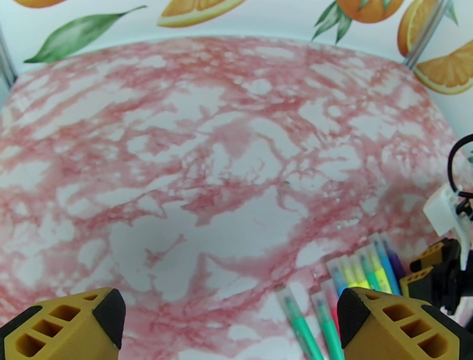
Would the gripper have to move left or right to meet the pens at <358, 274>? right
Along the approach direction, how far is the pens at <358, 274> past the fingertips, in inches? 5
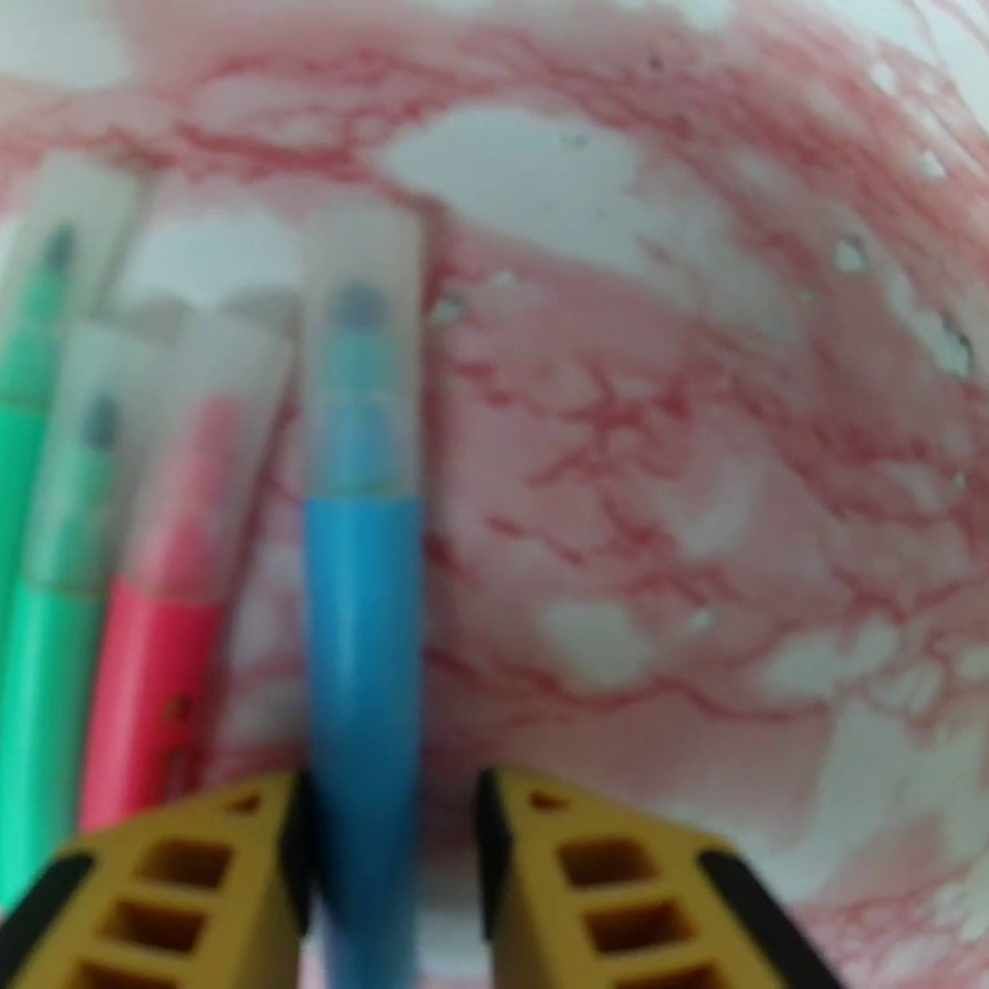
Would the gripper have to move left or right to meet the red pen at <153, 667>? left
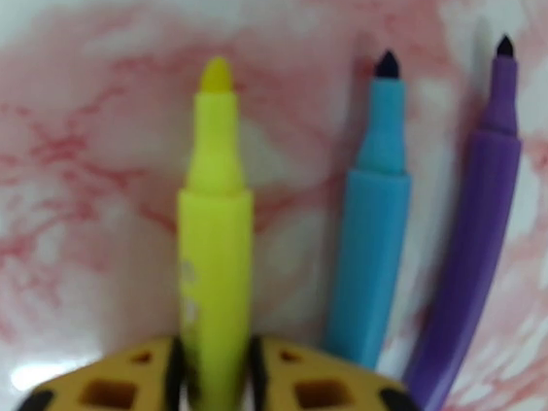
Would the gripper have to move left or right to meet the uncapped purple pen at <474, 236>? right
